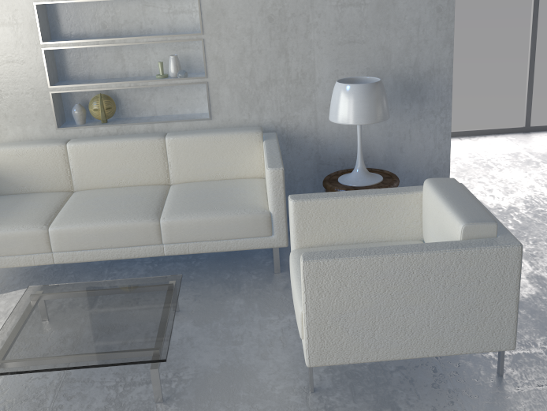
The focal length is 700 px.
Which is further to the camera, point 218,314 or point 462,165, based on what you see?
point 462,165

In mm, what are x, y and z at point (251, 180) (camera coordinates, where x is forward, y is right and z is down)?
(4136, -131, -148)

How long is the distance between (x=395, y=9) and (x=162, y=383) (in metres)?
2.57

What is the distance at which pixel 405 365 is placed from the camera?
9.31 feet

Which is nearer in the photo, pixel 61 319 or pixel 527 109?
pixel 61 319

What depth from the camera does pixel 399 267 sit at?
2.47 m

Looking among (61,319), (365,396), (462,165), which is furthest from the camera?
(462,165)

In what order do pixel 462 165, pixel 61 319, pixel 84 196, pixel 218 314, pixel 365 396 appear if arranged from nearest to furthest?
1. pixel 365 396
2. pixel 61 319
3. pixel 218 314
4. pixel 84 196
5. pixel 462 165

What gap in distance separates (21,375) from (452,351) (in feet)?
5.85

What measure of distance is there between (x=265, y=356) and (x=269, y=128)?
176 centimetres

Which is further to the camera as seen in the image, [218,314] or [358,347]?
[218,314]

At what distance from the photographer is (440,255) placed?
2458 mm

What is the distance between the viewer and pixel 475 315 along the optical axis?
2.54m

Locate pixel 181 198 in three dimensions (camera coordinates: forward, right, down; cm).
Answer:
(388, -51, -4)

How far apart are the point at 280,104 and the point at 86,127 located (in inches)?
46.7

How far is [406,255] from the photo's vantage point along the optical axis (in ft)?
8.05

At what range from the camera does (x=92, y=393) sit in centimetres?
281

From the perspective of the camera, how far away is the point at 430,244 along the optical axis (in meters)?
2.50

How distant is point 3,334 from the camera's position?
2.92 metres

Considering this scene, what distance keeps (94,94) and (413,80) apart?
78.0 inches

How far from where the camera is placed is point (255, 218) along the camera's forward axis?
143 inches

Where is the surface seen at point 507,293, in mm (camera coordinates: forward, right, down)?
(2520, 855, 320)

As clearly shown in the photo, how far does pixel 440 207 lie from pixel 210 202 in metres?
1.43
